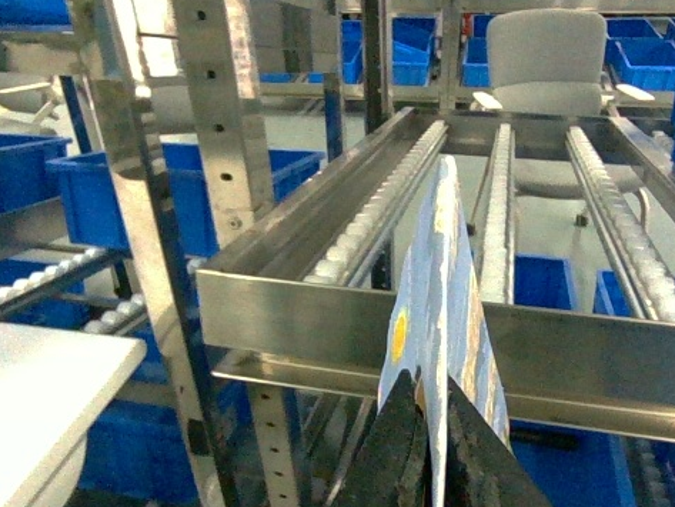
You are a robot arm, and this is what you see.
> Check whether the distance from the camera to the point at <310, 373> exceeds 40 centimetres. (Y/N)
Y
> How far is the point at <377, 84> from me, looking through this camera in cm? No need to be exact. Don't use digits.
One hundred eleven centimetres
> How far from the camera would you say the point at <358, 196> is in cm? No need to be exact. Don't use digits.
Eighty-one centimetres
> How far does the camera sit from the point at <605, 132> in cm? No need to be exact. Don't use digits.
One hundred seventeen centimetres
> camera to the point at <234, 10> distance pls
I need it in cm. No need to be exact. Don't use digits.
Fifty centimetres
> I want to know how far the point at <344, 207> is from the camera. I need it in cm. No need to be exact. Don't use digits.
Seventy-six centimetres
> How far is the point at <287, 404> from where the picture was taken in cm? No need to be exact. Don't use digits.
Seventy-five centimetres
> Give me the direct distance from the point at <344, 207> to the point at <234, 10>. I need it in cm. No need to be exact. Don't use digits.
Thirty-two centimetres
